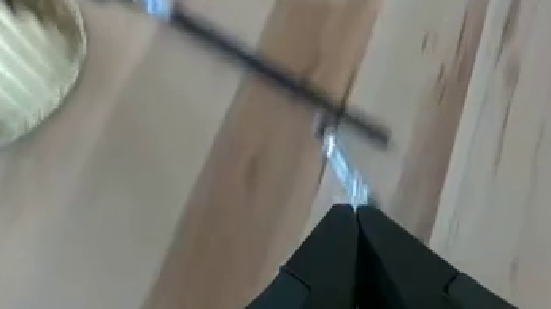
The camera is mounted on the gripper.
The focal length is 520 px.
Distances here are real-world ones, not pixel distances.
how far apart pixel (29, 176) and pixel (418, 233)
=> 14.4 centimetres
From where this photo was taken, how far away is pixel (307, 230)?
=> 18.3 centimetres
Is pixel (292, 62) in excess of 15 centimetres from the lens? Answer yes or no.
=> yes
dist pixel (253, 49) to pixel (307, 230)?
=> 7.8 centimetres
How far apart, point to point, are pixel (34, 16) and pixel (51, 94)?
=> 3.0 centimetres
Less than 10 centimetres between the lens and pixel (253, 49)? Answer yes or no.
=> no
